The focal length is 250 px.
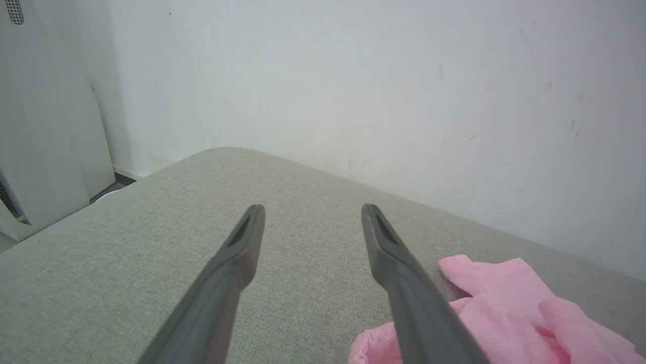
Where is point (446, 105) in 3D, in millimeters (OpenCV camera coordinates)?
(263, -146, 520)

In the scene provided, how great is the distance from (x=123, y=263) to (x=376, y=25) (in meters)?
0.551

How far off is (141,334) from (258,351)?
0.295 ft

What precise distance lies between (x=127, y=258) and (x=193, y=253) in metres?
0.060

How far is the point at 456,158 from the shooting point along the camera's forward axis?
55.8 cm

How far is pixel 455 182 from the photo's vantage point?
0.581 metres

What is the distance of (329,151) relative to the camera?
2.093ft

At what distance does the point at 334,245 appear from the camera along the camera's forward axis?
29.3 cm

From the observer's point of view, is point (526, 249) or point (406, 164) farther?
point (406, 164)

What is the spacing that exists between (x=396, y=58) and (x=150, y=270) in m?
0.533

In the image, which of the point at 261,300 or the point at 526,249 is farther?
the point at 526,249

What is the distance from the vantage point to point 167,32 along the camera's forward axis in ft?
2.026

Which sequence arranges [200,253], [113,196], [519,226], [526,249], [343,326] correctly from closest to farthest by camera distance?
[343,326] < [200,253] < [113,196] < [526,249] < [519,226]

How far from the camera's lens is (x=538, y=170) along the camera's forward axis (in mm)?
520

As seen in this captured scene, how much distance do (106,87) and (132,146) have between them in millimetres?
192

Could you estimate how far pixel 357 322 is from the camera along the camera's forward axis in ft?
0.712

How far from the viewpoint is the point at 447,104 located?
51.8cm

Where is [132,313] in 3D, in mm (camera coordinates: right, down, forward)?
(-151, 111, 196)

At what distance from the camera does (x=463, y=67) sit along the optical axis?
0.483 meters

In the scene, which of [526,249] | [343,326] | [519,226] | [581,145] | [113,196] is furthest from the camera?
[519,226]

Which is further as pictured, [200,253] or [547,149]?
[547,149]

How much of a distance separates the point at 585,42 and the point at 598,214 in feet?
1.212

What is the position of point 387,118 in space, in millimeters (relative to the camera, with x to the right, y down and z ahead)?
(151, -128, 564)
